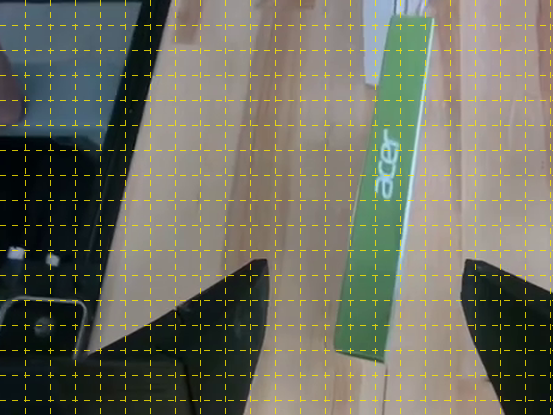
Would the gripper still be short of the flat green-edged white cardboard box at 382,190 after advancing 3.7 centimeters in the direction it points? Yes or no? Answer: No.
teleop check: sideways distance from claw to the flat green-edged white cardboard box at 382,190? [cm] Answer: Around 0.4 centimeters right.
